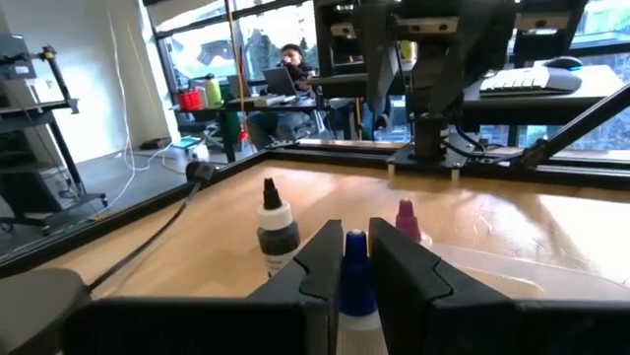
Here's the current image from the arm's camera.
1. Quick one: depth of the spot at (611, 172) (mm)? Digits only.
421
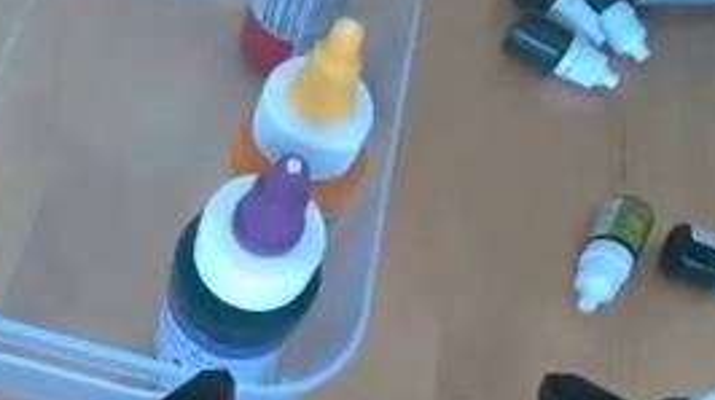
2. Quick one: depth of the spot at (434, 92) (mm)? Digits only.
355
